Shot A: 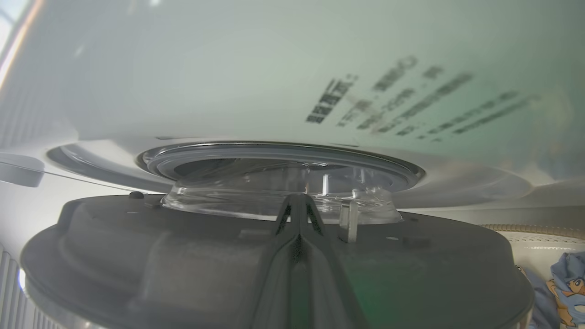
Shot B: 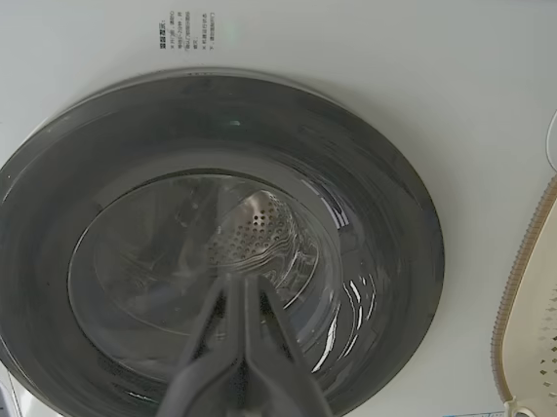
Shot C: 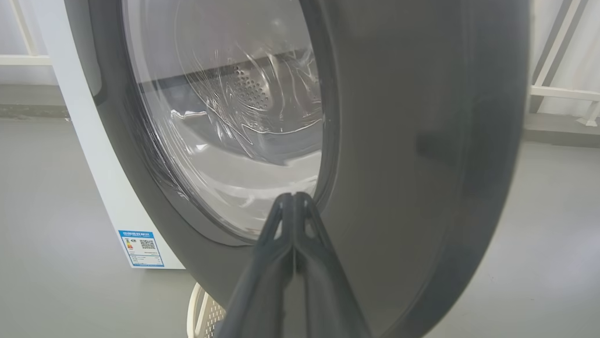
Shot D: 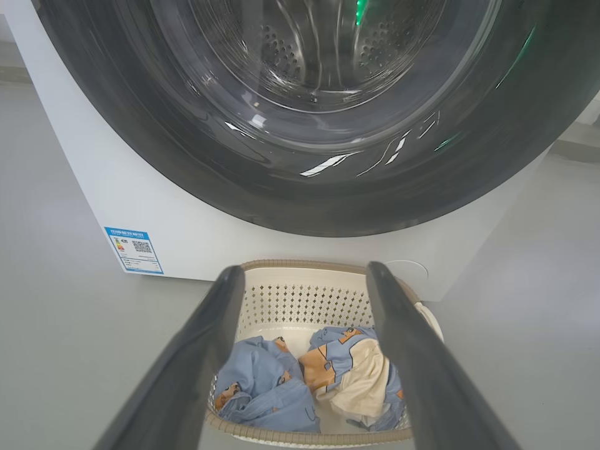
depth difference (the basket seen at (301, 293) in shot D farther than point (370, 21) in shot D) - 19.7 cm
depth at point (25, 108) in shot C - 105.9 cm
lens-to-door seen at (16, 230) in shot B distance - 40.6 cm
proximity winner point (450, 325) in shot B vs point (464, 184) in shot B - point (464, 184) in shot B
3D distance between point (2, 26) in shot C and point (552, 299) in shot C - 178.7 cm
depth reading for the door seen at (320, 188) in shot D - 35.1 cm
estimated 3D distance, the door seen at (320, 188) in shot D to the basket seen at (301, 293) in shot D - 20.3 cm
